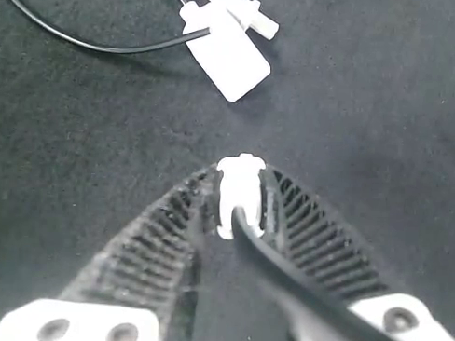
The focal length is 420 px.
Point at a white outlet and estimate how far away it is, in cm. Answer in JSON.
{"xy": [228, 63], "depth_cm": 22.4}
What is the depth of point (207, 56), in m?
0.228
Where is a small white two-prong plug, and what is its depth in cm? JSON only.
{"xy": [241, 174], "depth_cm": 12.5}
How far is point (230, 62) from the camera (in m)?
0.223
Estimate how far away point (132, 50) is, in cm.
22.8
